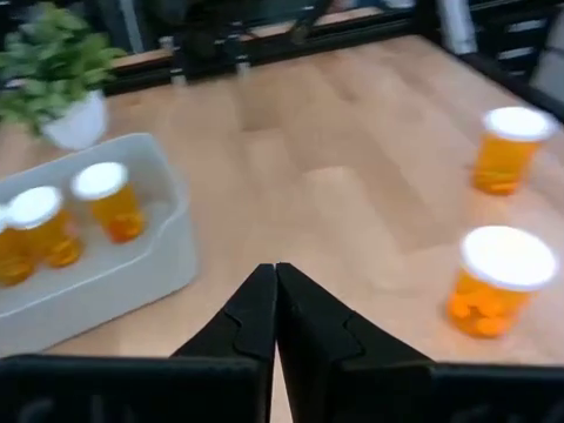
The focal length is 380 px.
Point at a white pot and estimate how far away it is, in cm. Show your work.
Position in the image: (74, 133)
Endpoints: (55, 144), (104, 108)
Apparent span = √((104 − 55)² + (144 − 108)²) = 61 px
Actual span ≈ 8.0 cm
Distance from the camera = focal length × actual span ÷ apparent span = 380 × 8.0 ÷ 61 = 49.8 cm
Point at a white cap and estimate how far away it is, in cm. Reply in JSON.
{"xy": [510, 259], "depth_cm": 21.8}
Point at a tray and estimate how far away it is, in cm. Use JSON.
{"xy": [27, 316], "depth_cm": 25.9}
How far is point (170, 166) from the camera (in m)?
0.45
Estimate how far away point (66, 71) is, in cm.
42.9
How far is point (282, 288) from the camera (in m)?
0.09
